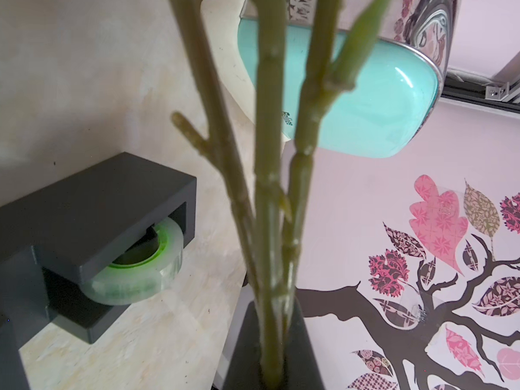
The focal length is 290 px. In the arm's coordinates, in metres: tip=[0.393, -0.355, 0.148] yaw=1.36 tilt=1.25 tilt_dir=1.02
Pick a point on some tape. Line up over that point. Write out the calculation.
Tape: at (124, 284)
Going straight down, the gripper lands at: (57, 234)
Offset right in the image ≈ -0.002 m
Offset up in the image ≈ -0.023 m
Image right, in the arm's axes = (cos(yaw), sin(yaw)) = (cos(1.36), sin(1.36)) = (0.209, 0.978)
Image up, in the arm's axes = (-sin(yaw), cos(yaw)) = (-0.978, 0.209)
Move = offset right × image right + offset up × image up = -0.002 × (0.209, 0.978) + (-0.023) × (-0.978, 0.209) = (0.022, -0.007) m
Target = tip + move = (0.393, -0.355) + (0.022, -0.007) = (0.415, -0.362) m
Distance to move = √(0.022² + (-0.007)²) = 0.023 m
Lined up before the move (within 0.02 m)? 0.023 ≥ 0.02, so no
